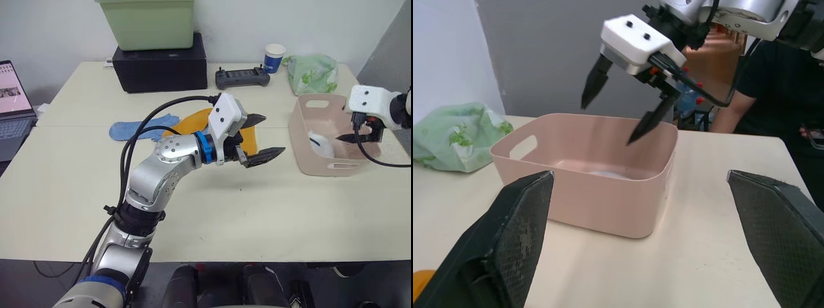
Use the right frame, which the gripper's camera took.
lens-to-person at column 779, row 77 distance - 31.6 inches
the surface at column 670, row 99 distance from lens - 10.3 inches
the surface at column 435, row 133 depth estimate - 18.1 inches
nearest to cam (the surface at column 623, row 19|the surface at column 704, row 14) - the surface at column 623, row 19
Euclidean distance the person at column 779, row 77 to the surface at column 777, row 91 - 1.7 inches
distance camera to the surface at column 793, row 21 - 9.6 inches
